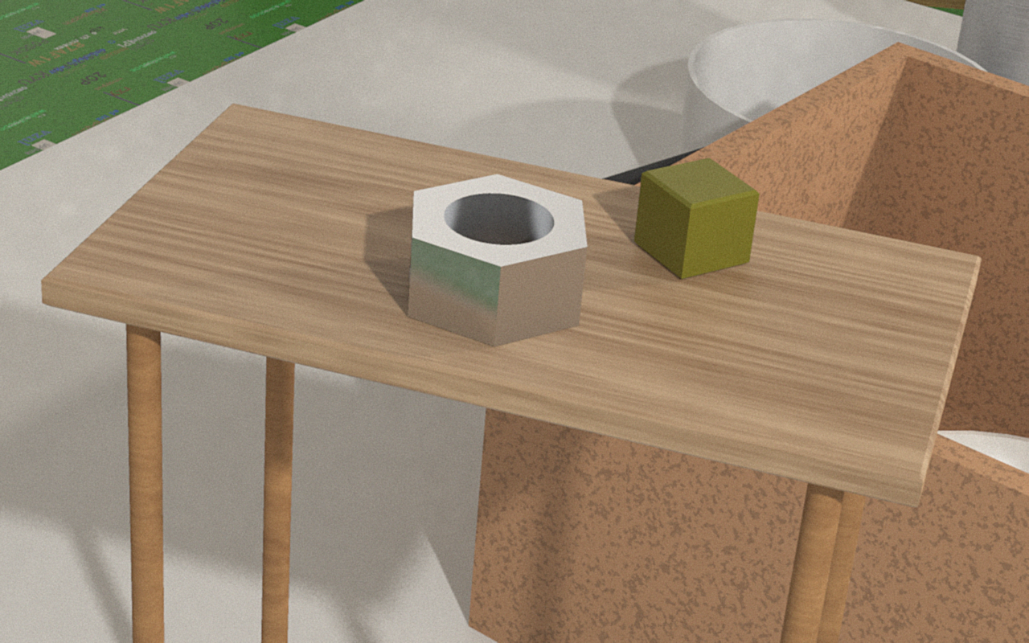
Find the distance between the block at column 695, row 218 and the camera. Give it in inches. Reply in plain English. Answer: Around 19.3 in.
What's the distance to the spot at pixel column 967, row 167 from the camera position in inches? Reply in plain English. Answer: Maybe 38.4 in.
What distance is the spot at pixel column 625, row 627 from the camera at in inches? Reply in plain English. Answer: Close to 31.7 in.
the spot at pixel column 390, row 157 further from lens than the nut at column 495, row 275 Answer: yes
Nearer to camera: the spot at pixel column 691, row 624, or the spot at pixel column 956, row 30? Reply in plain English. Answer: The spot at pixel column 691, row 624 is nearer.
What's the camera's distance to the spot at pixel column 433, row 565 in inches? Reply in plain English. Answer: 35.3 in, roughly.
